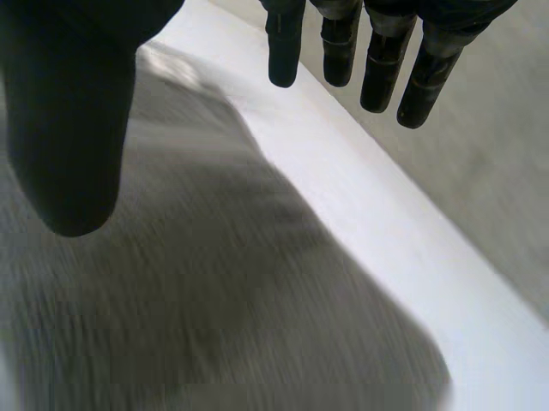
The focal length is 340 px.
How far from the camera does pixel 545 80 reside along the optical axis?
0.523 metres

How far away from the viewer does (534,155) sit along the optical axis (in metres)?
0.533

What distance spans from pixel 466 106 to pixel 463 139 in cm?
5.9

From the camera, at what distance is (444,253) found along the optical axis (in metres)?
0.514

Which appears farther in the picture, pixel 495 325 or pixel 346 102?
pixel 346 102

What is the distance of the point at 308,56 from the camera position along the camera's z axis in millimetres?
821

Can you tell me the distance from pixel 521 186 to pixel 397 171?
19.9 cm

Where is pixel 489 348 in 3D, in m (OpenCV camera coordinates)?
(0.264, 0.178, 0.406)

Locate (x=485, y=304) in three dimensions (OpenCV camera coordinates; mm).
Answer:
(304, 145, 476)

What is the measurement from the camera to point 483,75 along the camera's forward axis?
577 mm

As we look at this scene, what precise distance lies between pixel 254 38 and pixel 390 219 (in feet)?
1.688

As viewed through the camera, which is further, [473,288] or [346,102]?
[346,102]

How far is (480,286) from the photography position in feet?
1.667

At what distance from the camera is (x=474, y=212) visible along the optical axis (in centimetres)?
59.1

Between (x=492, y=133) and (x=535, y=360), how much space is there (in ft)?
1.159

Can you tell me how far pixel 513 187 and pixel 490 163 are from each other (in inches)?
2.05

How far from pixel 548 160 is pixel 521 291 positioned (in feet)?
0.704

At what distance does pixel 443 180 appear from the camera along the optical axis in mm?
624

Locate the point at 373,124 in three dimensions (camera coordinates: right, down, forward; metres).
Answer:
(0.215, -0.165, 0.713)

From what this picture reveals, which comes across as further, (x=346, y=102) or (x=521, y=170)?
(x=346, y=102)

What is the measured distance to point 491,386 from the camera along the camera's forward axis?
0.360 meters
